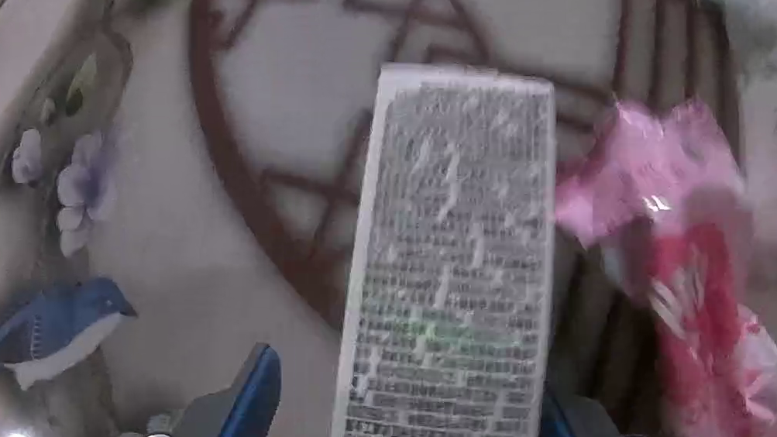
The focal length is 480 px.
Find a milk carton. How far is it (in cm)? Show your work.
Pixel: (445, 328)
Edges: (341, 329), (548, 352)
Size in pixels = √((548 - 341)² + (352 - 329)²) = 208 px
Actual size ≈ 3.6 cm
Distance = focal length × actual size / size in pixels = 480 × 3.6 / 208 = 8.3 cm
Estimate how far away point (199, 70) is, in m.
0.17
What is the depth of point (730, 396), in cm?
8.0
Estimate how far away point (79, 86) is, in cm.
17.8
